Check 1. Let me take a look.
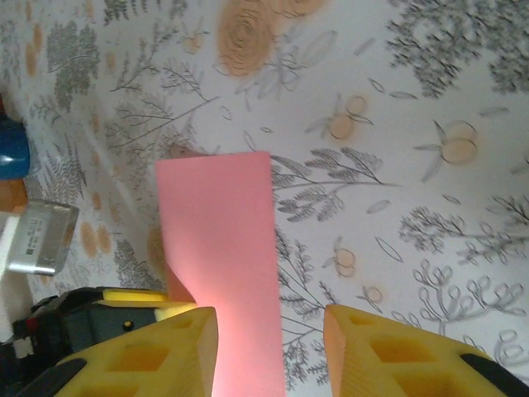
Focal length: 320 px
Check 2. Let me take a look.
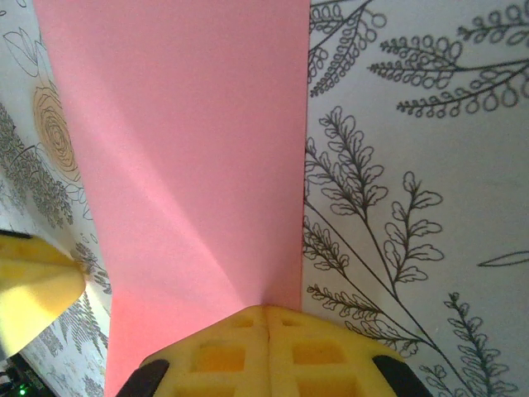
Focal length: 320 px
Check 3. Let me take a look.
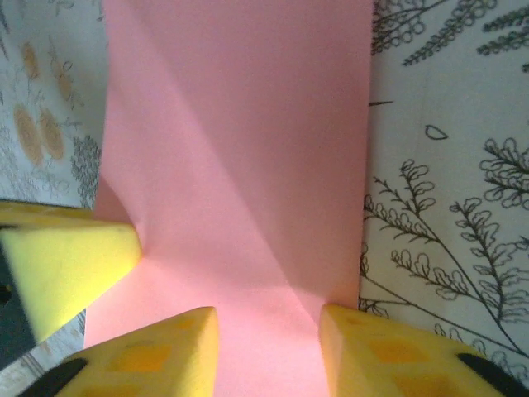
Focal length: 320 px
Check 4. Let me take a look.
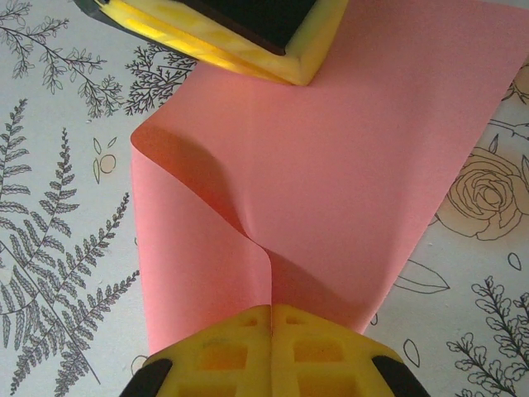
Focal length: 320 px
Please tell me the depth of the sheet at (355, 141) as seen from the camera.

Approx. 0.100 m.

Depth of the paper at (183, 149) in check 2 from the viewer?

Approx. 0.088 m.

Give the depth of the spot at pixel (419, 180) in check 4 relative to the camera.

Approx. 0.095 m.

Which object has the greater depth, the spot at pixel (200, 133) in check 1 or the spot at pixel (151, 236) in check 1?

The spot at pixel (151, 236) in check 1.

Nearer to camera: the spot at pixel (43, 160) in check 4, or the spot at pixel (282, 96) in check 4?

The spot at pixel (282, 96) in check 4.

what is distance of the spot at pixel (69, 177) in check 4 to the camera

Approx. 0.125 m.

